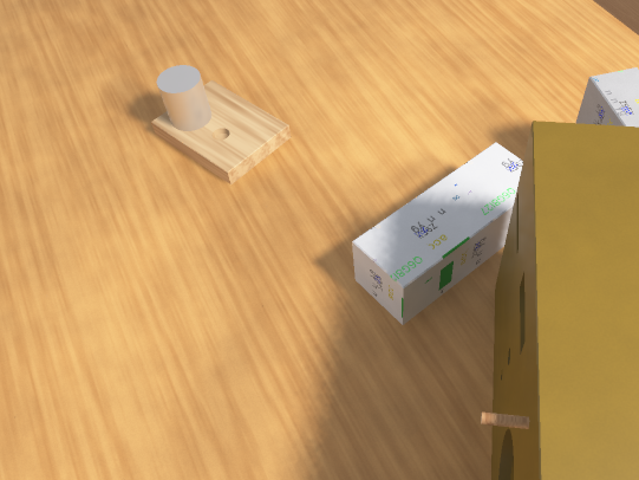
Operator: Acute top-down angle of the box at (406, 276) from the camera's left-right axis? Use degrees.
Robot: About 38 deg
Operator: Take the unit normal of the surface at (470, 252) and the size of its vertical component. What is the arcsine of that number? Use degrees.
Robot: About 0 deg
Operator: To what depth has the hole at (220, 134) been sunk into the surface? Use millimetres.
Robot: About 5 mm
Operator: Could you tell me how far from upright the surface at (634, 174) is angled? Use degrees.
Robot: About 90 deg
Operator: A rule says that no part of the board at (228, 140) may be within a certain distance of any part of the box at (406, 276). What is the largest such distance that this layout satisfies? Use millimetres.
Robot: About 127 mm
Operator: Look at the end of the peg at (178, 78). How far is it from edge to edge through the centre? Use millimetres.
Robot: About 32 mm
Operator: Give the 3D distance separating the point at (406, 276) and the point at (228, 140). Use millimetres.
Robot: About 197 mm
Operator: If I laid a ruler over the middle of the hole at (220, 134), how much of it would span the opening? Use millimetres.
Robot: About 13 mm
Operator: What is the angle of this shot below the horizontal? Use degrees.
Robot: About 51 deg
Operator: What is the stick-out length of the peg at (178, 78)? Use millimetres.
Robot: About 36 mm
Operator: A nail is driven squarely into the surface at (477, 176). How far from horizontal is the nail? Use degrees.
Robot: About 90 deg
